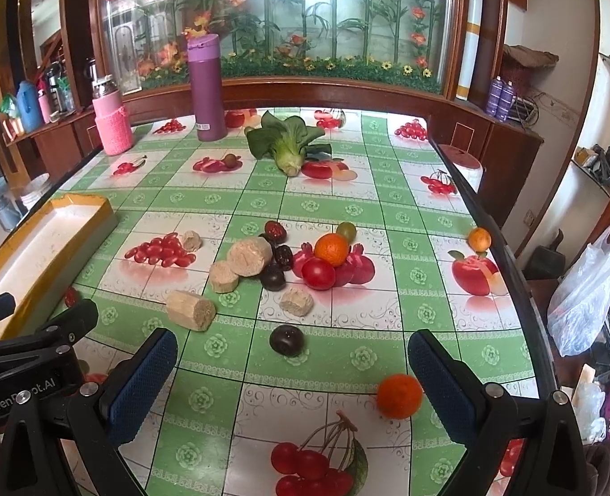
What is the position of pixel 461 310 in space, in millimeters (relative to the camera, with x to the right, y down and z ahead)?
(165, 64, 250)

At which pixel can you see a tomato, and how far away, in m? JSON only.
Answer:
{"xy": [319, 273], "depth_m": 0.252}

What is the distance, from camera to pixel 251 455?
0.502 ft

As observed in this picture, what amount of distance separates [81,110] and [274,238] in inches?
64.34

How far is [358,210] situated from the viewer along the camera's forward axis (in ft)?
1.17

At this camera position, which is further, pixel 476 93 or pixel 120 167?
pixel 476 93

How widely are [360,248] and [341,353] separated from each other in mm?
128

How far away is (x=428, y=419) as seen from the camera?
0.567 feet

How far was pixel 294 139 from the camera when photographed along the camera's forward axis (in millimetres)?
409

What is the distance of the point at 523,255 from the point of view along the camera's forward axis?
105.7 cm

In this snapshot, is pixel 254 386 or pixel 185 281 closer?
pixel 254 386

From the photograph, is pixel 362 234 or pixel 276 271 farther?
pixel 362 234

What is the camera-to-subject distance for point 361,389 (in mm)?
195

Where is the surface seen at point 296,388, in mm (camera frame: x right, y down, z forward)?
(-6, 109, 195)

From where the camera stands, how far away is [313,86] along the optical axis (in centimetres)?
109.7

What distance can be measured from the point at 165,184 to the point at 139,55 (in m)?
1.24

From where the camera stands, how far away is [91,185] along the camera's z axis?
40.2cm

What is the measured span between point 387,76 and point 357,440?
4.545ft
